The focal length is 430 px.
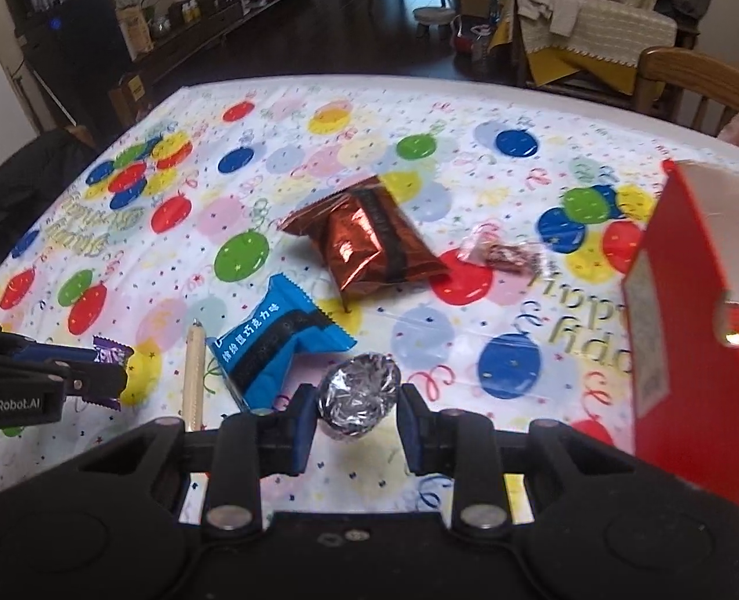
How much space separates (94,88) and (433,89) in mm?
2154

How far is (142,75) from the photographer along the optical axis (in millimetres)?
1969

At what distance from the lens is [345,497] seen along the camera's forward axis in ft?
0.703

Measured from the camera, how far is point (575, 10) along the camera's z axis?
130.0cm

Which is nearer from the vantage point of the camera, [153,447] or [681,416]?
[153,447]

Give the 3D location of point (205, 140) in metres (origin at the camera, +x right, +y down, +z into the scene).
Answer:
(-0.188, -0.183, 0.447)

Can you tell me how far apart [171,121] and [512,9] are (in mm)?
1692

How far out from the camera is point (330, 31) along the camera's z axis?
8.624 feet

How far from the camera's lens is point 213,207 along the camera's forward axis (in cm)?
36.7

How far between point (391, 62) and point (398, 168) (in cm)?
217.1

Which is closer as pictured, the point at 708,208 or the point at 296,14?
the point at 708,208

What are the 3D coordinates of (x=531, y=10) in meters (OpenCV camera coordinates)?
(0.663, -1.161, 1.370)

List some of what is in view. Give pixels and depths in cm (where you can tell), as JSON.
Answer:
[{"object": "purple candy", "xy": [110, 353]}, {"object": "clear-wrapped sweet", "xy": [504, 254]}, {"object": "blue snack pack", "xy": [278, 347], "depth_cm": 23.1}, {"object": "silver foil-wrapped sweet", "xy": [359, 396], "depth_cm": 14.1}, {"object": "copper-brown foil pack", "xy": [368, 246], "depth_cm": 26.6}, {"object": "beige stick", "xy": [194, 367], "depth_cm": 26.4}]

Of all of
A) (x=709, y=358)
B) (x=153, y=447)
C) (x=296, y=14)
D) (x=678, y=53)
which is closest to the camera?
(x=153, y=447)

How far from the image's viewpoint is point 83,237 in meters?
0.371

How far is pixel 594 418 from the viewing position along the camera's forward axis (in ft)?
0.732

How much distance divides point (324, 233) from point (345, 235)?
17 millimetres

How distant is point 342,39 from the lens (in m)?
2.487
